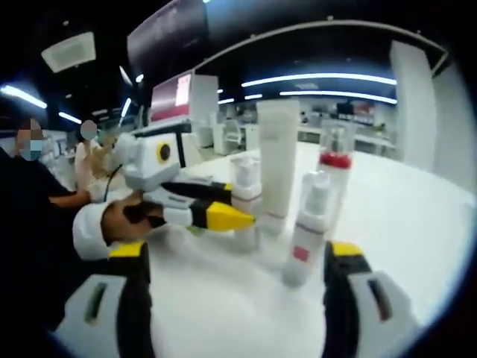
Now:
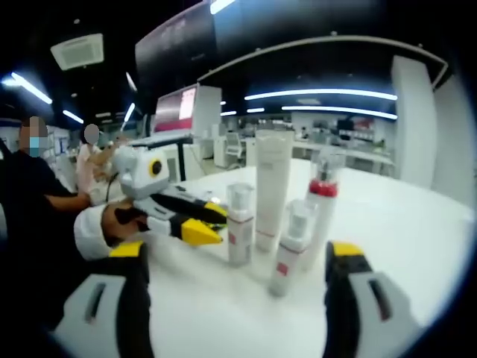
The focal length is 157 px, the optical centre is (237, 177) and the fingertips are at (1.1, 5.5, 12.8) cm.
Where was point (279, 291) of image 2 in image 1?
[297, 279]
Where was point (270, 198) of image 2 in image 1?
[278, 173]
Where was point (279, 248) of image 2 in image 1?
[295, 229]
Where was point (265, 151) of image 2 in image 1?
[270, 121]
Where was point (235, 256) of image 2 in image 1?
[243, 241]
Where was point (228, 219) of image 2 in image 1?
[233, 199]
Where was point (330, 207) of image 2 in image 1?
[344, 182]
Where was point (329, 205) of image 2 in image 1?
[344, 179]
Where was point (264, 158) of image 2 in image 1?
[268, 130]
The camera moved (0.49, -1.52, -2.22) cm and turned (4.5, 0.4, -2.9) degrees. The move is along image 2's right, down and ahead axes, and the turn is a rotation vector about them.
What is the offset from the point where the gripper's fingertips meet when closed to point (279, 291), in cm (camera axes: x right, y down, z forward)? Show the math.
Match in image 1: (297, 279)
Lens distortion: too large to triangulate
Estimated depth: about 15.1 cm
Right of the camera: about 5.3 cm
Down from the camera: about 14.2 cm
From the fingertips = (right, down, depth) - fingertips = (5.3, 14.2, 15.1) - (1.1, 5.5, 12.8) = (4.2, 8.7, 2.3) cm
Is that point where the fingertips would close? no
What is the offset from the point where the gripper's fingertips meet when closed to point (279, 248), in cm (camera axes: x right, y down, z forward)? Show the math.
Match in image 1: (295, 229)
Lens distortion: too large to triangulate
Estimated depth: about 14.0 cm
Right of the camera: about 4.1 cm
Down from the camera: about 7.1 cm
From the fingertips = (right, down, depth) - fingertips = (4.1, 7.1, 14.0) - (1.1, 5.5, 12.8) = (3.0, 1.6, 1.2) cm
Is that point where the fingertips would close? maybe
